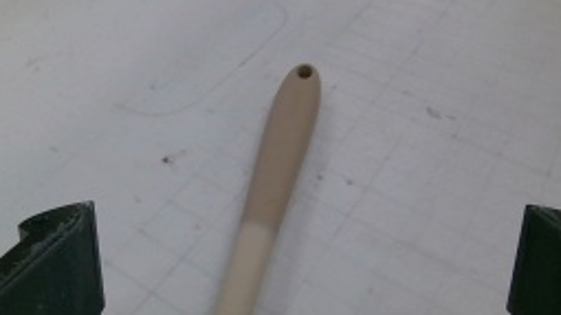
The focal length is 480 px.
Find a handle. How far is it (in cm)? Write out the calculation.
Pixel: (258, 236)
Endpoints: (227, 262), (265, 273)
Size in the image = √((265 − 227)² + (273 − 262)²) = 40 px
Physical size ≈ 1.7 cm
Depth = focal length × physical size / size in the image = 480 × 1.7 / 40 = 20.4 cm
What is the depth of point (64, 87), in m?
0.27
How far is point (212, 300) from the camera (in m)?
0.19
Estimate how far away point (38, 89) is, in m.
0.27
